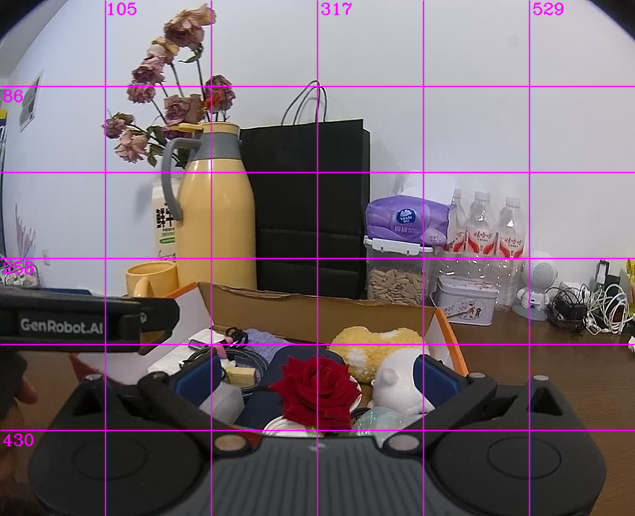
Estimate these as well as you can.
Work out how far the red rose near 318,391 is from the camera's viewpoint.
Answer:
The photo places the red rose near 318,391 at a depth of 17.5 cm.
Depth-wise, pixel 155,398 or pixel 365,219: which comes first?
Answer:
Depth-wise, of pixel 155,398 and pixel 365,219, the nearer is pixel 155,398.
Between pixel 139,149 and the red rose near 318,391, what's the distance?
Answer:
The vector from pixel 139,149 to the red rose near 318,391 has a length of 56.8 cm.
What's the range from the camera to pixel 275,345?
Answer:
The range from the camera to pixel 275,345 is 35.1 cm.
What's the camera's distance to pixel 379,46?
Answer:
The estimated depth of pixel 379,46 from the camera is 46.1 cm.
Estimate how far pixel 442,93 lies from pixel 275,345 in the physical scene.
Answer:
A straight line from pixel 275,345 to pixel 442,93 would be 56.2 cm long.
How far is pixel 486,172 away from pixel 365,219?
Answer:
The straight-line distance between pixel 486,172 and pixel 365,219 is 27.8 cm.
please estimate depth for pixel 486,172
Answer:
The estimated depth of pixel 486,172 from the camera is 48.5 cm.
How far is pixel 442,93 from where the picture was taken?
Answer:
From the viewpoint of this photo, pixel 442,93 is 46.1 cm away.
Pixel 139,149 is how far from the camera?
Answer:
The distance from the camera to pixel 139,149 is 46.1 cm.
